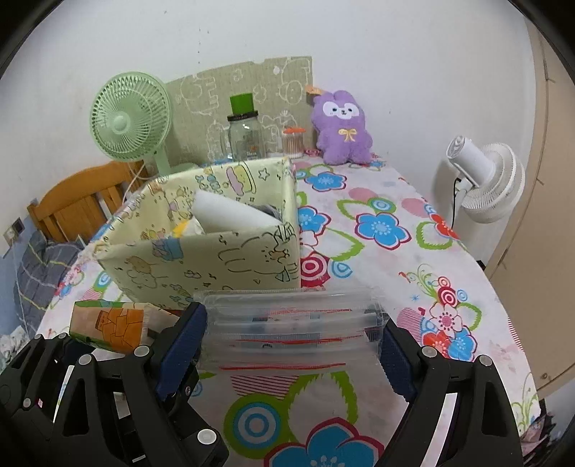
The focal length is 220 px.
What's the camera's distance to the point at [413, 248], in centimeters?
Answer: 24.9 cm
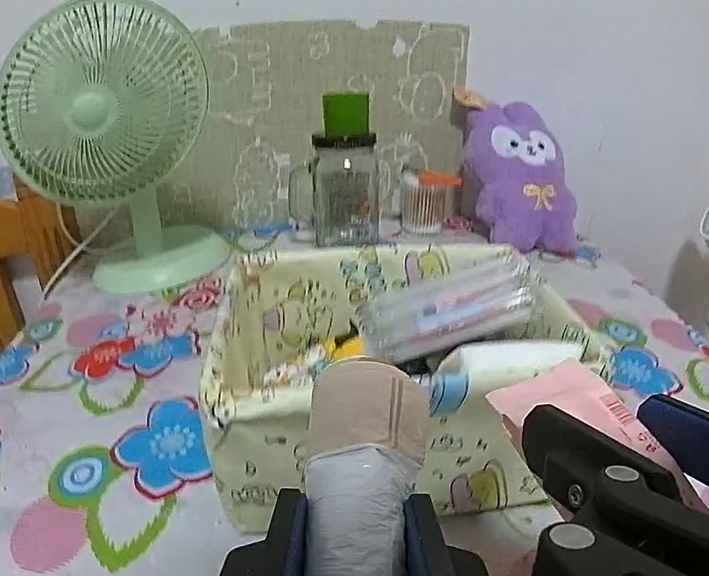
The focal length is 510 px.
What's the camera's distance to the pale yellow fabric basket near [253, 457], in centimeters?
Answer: 20.8 cm
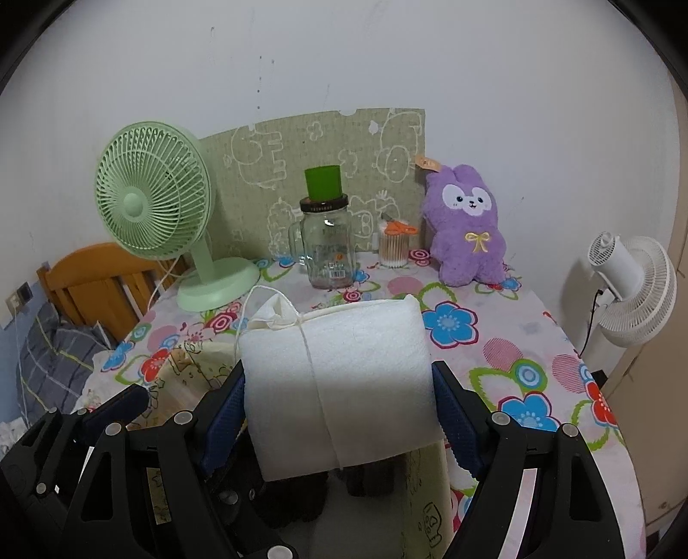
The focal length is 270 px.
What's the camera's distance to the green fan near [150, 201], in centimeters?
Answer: 25.8 cm
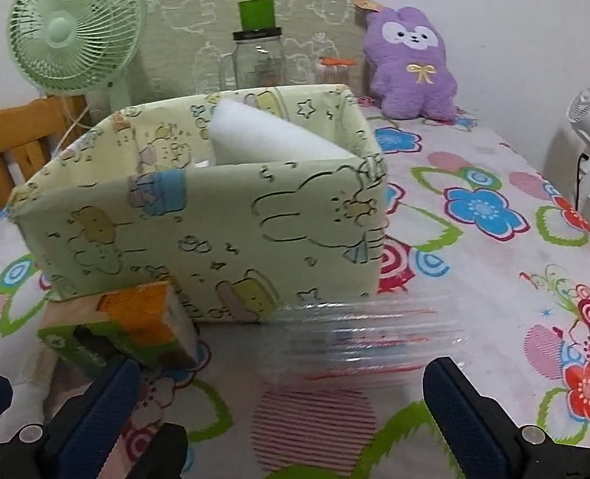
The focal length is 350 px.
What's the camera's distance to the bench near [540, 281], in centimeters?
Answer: 20.0 cm
